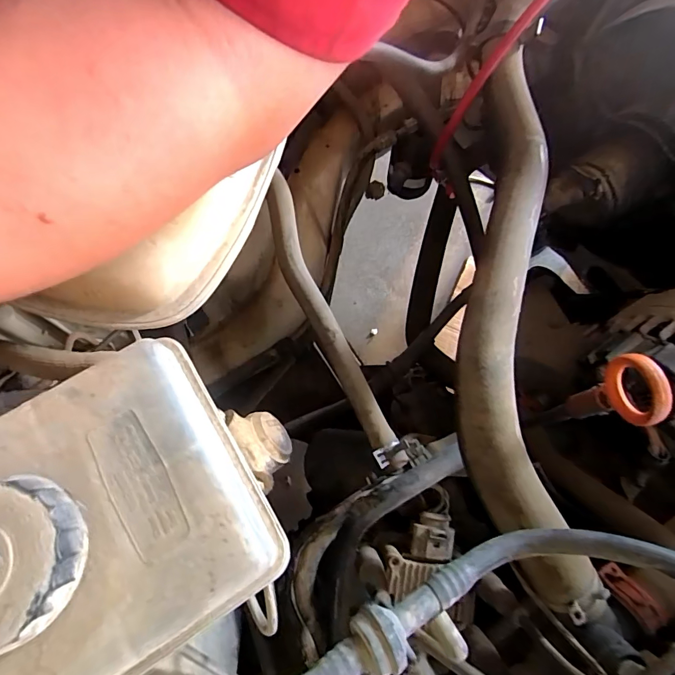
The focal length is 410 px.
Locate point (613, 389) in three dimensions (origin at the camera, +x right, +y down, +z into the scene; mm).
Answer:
(166, 31, 246)

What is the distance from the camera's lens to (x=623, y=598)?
27.8 cm

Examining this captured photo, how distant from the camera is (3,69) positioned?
0.117 metres

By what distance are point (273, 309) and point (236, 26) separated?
1.482 feet

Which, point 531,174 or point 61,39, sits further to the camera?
point 531,174

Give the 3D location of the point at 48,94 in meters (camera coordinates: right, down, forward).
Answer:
(-0.086, -0.072, 0.121)

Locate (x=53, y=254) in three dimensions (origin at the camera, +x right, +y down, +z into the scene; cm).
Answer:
(-10.1, -2.9, 14.5)

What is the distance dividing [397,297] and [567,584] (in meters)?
0.861

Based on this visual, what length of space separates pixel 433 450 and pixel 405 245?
0.863m

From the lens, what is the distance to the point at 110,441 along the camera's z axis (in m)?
0.148

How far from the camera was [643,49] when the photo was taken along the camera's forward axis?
1.465 ft

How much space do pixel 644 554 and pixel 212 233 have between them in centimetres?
26.5

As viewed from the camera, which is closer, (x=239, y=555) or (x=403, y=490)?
(x=239, y=555)

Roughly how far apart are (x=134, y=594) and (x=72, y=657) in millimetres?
24

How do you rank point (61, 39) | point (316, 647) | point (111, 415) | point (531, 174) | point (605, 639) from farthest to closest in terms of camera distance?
1. point (531, 174)
2. point (316, 647)
3. point (605, 639)
4. point (111, 415)
5. point (61, 39)

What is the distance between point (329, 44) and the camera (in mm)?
145

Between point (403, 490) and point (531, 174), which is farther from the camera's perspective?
point (531, 174)

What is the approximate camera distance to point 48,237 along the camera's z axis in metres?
0.139

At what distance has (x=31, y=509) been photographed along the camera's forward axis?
12.5cm

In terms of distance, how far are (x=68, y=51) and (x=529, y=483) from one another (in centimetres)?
30.4

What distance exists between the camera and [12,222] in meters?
0.131

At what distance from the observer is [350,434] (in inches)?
17.59

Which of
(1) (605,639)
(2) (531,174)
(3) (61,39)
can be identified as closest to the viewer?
(3) (61,39)
